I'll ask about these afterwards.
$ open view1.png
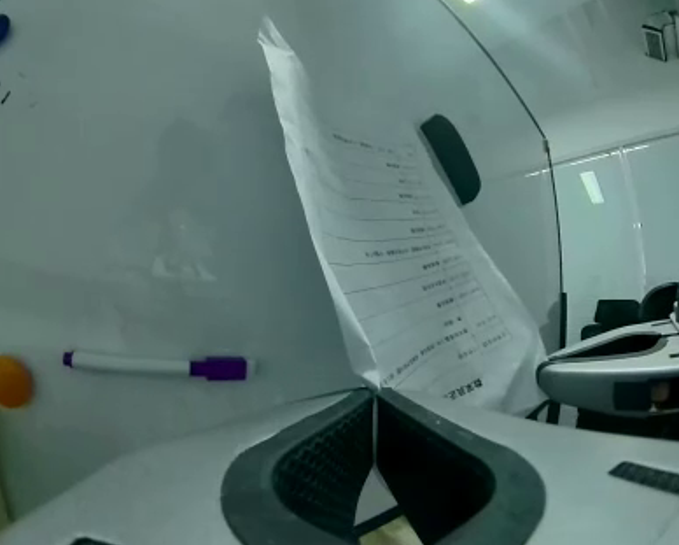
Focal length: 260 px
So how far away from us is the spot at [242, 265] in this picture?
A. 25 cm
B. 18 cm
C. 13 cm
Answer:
B
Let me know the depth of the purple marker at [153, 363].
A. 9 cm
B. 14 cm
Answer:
B
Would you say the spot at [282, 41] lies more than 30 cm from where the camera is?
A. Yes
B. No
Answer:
B
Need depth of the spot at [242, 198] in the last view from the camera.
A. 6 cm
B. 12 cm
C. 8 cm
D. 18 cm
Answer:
D
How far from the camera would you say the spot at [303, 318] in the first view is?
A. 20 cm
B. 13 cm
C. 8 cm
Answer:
A
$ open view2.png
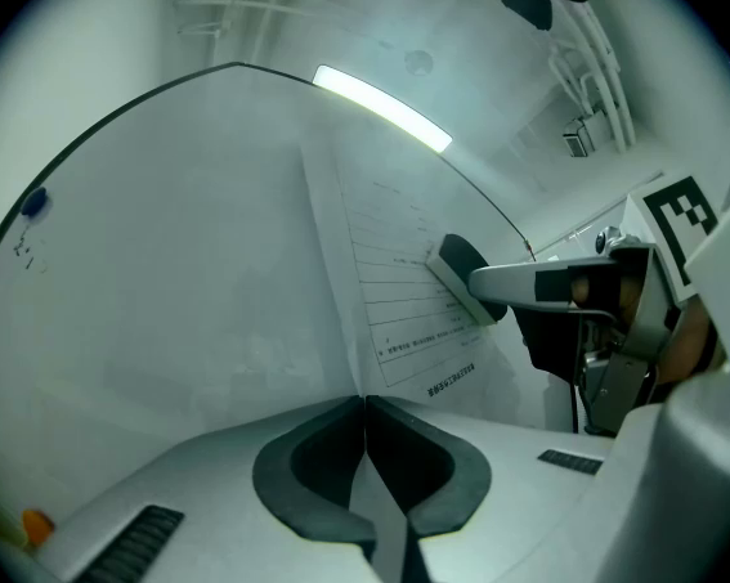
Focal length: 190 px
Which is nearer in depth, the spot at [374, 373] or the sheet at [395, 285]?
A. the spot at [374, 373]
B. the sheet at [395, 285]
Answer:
A
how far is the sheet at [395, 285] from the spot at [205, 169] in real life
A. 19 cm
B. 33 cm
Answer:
A
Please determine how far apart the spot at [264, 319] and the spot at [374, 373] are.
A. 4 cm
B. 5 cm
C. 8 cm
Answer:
C
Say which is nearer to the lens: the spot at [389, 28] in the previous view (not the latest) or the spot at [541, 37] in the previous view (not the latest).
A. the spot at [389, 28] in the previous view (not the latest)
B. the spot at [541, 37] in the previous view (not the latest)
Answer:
A
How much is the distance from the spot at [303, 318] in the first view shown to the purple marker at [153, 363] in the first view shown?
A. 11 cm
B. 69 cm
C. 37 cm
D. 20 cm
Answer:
A
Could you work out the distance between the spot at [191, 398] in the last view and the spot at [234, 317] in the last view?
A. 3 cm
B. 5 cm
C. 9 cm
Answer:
B
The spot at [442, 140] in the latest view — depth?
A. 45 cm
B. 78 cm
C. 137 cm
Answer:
C
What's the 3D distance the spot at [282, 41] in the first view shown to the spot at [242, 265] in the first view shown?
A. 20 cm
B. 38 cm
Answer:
A
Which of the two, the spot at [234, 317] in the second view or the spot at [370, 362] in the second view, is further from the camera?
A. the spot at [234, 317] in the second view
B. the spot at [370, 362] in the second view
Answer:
B
